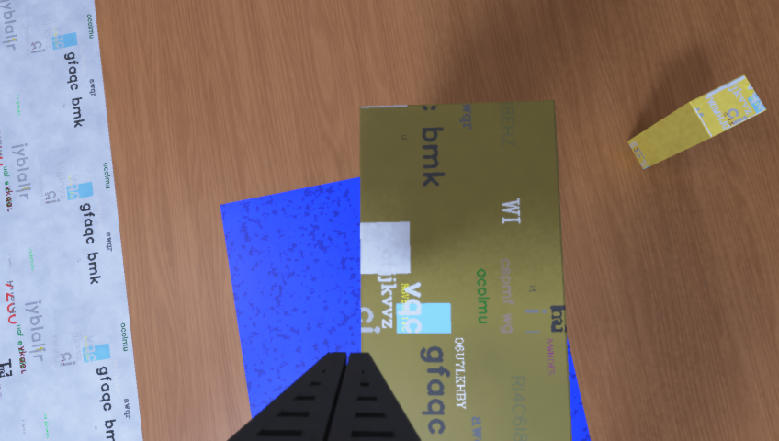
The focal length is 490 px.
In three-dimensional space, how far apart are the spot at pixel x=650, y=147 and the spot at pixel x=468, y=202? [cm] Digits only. 24.1
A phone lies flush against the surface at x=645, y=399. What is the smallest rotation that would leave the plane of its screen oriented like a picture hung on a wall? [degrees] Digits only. 90
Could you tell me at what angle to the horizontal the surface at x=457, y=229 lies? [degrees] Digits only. 0
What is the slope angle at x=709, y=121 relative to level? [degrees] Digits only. 1
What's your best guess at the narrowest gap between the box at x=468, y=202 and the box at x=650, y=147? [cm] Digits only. 11.7
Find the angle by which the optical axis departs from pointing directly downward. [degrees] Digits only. 7
